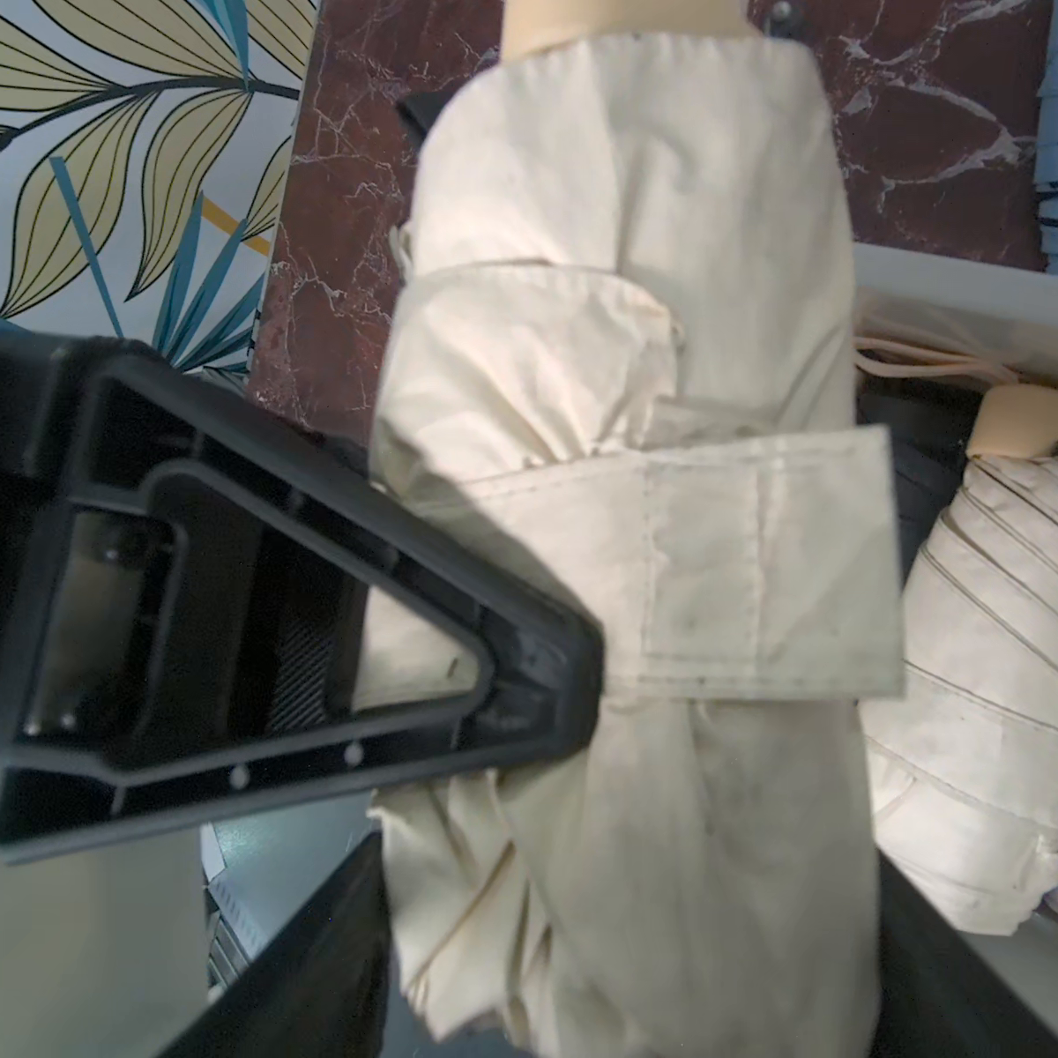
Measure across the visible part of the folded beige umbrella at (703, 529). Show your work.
Real span ≈ 5.9 cm
Edges: (439, 529), (896, 529)
Span in the image = 896 - 439 = 457 px
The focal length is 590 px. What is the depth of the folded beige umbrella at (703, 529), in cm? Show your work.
Depth = focal length * real span / span in the image = 590 * 5.9 / 457 = 7.6 cm
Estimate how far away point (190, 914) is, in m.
0.117
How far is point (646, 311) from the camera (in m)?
0.074
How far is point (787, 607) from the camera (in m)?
0.069
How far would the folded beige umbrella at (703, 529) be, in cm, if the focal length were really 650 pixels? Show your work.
Depth = focal length * real span / span in the image = 650 * 5.9 / 457 = 8.4 cm
